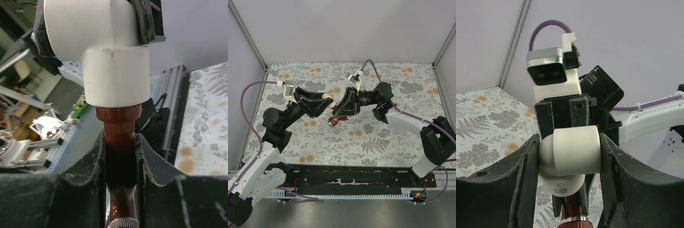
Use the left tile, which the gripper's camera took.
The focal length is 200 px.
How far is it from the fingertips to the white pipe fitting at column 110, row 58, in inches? 2.8
